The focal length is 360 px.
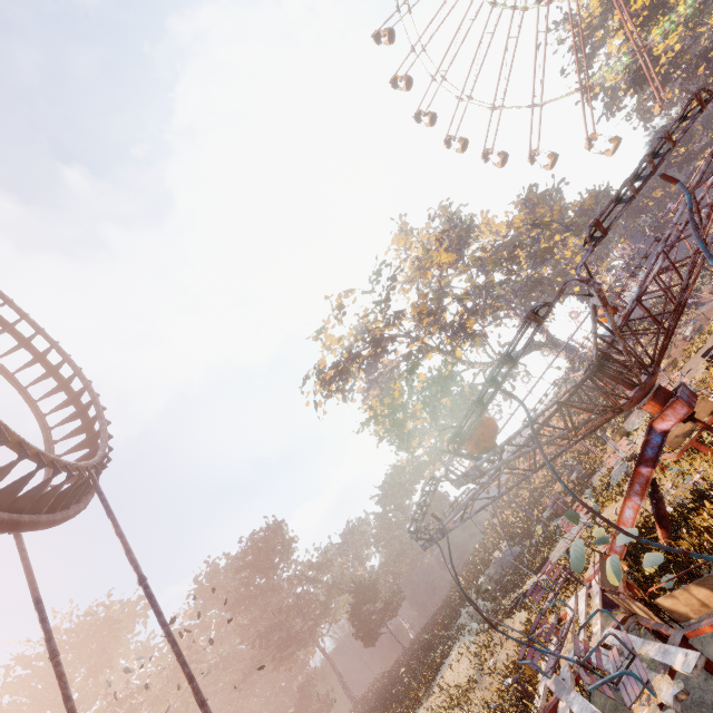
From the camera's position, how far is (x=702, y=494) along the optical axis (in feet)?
25.0

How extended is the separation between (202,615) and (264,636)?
2530 centimetres

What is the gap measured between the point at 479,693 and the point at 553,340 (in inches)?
1453

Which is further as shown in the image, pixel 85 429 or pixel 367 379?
pixel 367 379

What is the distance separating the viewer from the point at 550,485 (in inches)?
1309

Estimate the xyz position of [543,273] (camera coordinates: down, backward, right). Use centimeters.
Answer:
(-1339, -5753, 3011)

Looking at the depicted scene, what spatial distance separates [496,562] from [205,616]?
5827 centimetres

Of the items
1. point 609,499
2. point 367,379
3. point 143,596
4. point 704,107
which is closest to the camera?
point 704,107

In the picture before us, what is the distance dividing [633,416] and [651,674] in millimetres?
26060

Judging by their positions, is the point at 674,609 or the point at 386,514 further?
the point at 386,514

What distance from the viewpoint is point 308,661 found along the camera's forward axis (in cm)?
6394

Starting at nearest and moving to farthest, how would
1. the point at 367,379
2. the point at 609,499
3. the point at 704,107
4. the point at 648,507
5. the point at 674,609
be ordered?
the point at 704,107 → the point at 674,609 → the point at 648,507 → the point at 609,499 → the point at 367,379

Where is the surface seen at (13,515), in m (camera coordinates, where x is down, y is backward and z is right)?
(3.34, -7.50, -7.21)

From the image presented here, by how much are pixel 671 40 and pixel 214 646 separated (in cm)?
10590

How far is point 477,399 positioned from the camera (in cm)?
387

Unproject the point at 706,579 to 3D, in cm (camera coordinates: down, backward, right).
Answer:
(266, -424, 417)

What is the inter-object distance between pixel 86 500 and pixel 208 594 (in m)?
68.6

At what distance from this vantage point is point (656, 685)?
431cm

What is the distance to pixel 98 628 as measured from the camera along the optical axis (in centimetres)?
5125

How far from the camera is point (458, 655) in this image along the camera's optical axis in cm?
1620

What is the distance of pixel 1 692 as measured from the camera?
135 feet

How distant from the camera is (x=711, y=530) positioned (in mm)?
6523
